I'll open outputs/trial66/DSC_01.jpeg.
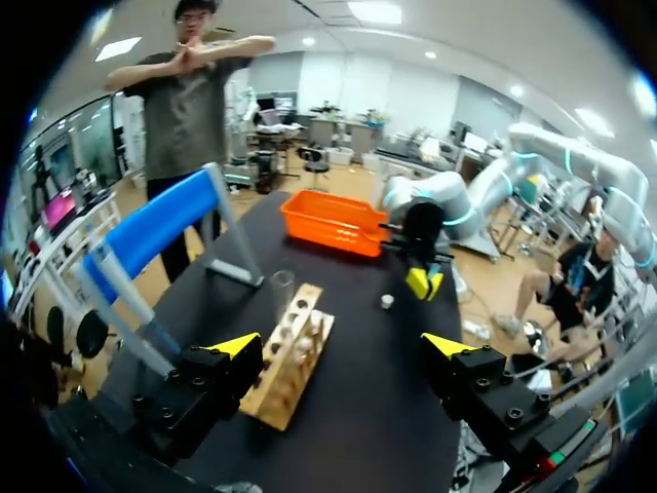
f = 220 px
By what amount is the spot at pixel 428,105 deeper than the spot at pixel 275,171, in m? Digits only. 0.94
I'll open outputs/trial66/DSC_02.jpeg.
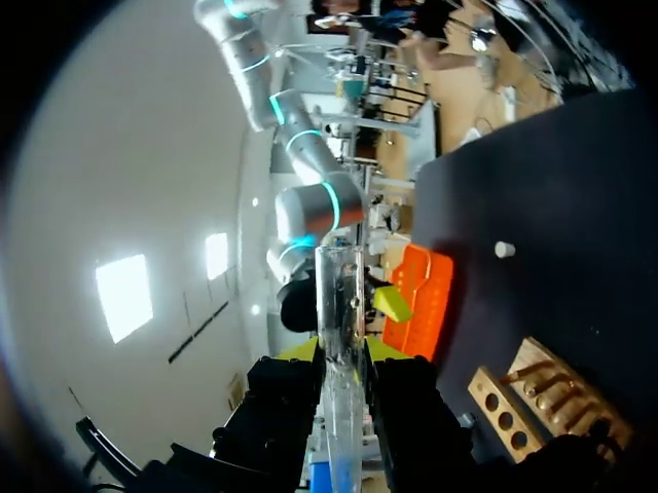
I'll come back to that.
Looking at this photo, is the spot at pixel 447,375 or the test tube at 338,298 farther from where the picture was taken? spot at pixel 447,375
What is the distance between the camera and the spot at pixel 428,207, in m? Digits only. 0.53
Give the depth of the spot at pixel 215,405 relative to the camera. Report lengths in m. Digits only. 2.37
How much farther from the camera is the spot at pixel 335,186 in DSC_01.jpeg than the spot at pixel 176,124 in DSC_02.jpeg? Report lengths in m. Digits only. 1.32
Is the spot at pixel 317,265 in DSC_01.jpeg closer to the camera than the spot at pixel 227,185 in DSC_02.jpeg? yep
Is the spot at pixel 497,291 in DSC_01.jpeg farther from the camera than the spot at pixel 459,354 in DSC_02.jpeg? yep
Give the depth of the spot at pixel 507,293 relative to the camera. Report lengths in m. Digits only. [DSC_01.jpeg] 1.65
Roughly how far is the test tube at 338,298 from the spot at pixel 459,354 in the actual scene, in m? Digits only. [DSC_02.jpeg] 0.37
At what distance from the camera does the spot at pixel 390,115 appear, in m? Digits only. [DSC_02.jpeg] 3.27
